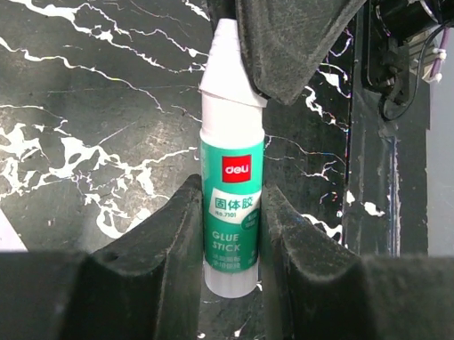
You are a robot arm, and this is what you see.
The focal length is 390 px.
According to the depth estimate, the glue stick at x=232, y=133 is 4.2 in from the camera.
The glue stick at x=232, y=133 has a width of 0.7 in.
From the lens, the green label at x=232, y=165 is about 4.4 in away.
